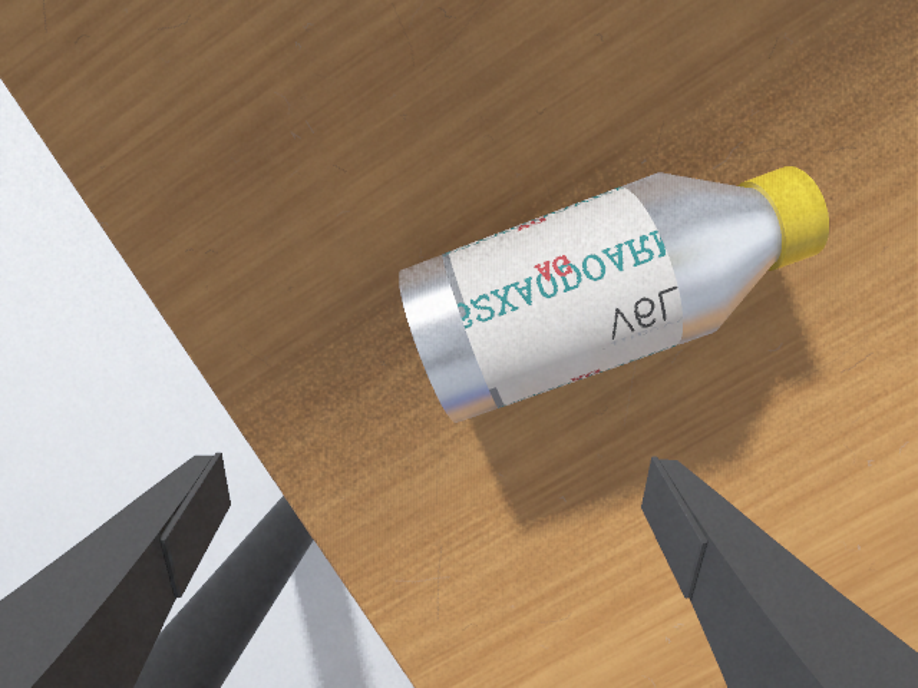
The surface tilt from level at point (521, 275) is 27 degrees.
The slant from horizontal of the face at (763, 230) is 30 degrees.
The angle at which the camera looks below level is 82 degrees.
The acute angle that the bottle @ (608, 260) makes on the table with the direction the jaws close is 22 degrees.
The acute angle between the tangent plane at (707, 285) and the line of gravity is 71 degrees.
